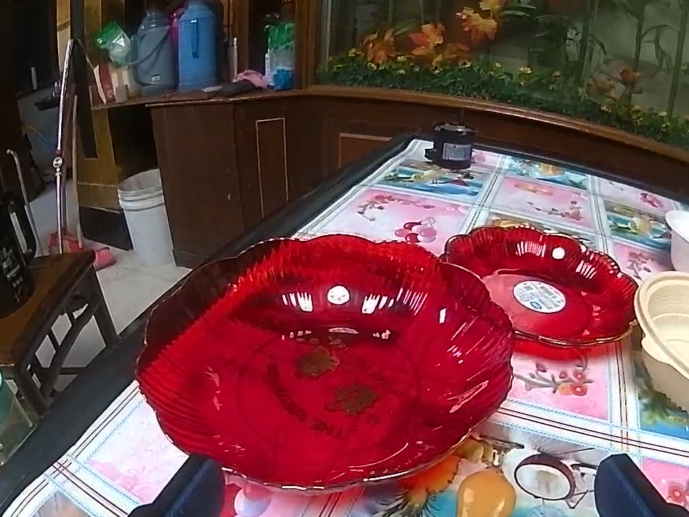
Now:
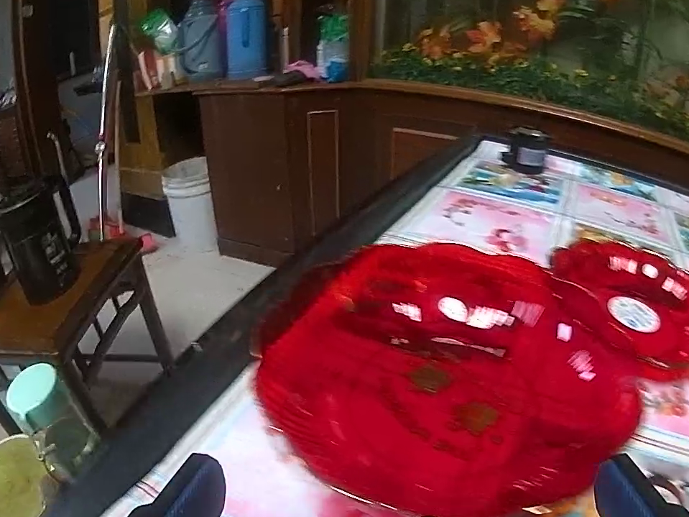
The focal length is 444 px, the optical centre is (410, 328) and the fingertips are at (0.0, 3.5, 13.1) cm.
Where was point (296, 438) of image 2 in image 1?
[182, 420]
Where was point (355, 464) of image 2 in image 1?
[235, 443]
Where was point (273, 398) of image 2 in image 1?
[164, 385]
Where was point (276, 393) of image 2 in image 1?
[167, 380]
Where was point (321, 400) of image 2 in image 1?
[210, 385]
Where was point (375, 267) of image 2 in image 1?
[268, 260]
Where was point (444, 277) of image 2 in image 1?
[333, 267]
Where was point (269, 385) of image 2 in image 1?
[161, 373]
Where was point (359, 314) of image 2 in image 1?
[251, 305]
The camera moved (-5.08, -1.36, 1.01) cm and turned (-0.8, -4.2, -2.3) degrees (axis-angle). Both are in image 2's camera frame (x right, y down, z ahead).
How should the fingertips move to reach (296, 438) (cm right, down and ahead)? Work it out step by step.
Same point in image 1: (182, 420)
Lens distortion: too large to triangulate
Estimated depth ≈ 20.0 cm
Right of the camera ≈ -5.4 cm
Down from the camera ≈ 5.2 cm
From the fingertips = (right, down, depth) - fingertips = (-5.4, 5.2, 20.0) - (0.0, 3.5, 13.1) = (-5.4, 1.7, 6.9) cm
Between the fingers? no
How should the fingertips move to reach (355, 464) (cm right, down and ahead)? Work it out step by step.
Same point in image 1: (235, 443)
Lens distortion: too large to triangulate
Estimated depth ≈ 20.2 cm
Right of the camera ≈ -2.6 cm
Down from the camera ≈ 6.4 cm
From the fingertips = (right, down, depth) - fingertips = (-2.6, 6.4, 20.2) - (0.0, 3.5, 13.1) = (-2.6, 2.9, 7.1) cm
Between the fingers? no
